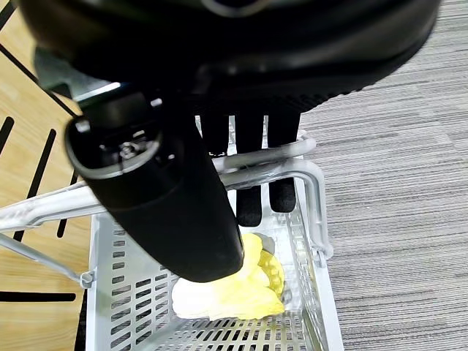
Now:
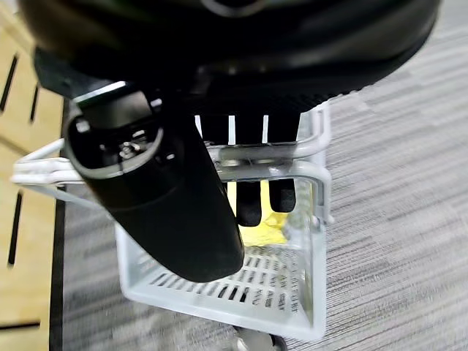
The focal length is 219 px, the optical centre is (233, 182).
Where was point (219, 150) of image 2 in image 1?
moved
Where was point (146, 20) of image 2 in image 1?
on the gripper
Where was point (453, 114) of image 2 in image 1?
out of view
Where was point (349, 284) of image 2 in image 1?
[410, 337]
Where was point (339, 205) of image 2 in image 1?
[411, 244]
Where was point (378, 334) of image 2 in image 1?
out of view
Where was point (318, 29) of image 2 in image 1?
on the gripper
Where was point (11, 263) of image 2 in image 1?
[61, 238]
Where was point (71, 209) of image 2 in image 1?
hidden
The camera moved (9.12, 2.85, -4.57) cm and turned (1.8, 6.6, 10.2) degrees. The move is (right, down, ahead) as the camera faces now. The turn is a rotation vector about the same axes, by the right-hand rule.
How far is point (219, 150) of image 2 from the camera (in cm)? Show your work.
Same point in image 1: it moved, so can't triangulate
Estimated depth: about 10.6 cm
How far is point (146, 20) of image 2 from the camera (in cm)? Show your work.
Same point in image 1: it moves with the camera, so can't triangulate
Estimated depth: about 4.0 cm
